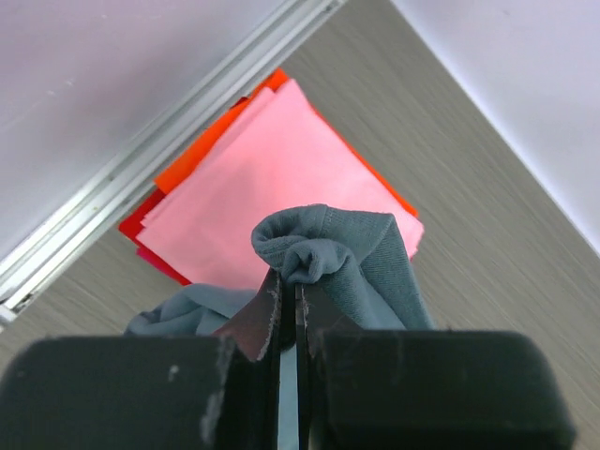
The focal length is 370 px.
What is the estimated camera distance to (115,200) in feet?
1.441

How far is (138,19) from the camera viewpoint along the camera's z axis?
0.896ft

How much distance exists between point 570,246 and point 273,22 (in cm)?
60.6

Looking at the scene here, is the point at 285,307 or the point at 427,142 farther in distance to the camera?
the point at 427,142

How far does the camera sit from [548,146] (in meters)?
0.557

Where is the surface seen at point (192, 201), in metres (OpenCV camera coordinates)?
(-0.095, -0.023, 0.321)

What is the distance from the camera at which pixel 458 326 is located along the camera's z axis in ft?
1.819

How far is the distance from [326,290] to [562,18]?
1.572ft

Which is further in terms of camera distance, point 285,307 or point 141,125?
point 141,125

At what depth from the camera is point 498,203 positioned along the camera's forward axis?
58.1 centimetres

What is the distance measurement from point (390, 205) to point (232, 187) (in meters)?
0.172

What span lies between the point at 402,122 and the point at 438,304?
0.894 feet

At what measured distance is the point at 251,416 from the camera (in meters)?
0.047

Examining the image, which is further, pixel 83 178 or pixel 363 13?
pixel 363 13

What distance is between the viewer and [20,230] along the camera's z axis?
40.3 centimetres

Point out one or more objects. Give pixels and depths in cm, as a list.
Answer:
- pink t-shirt [273, 178]: 34.6 cm

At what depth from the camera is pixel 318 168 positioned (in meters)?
0.364

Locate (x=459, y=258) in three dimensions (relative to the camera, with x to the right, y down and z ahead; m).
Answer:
(0.241, 0.047, 0.557)
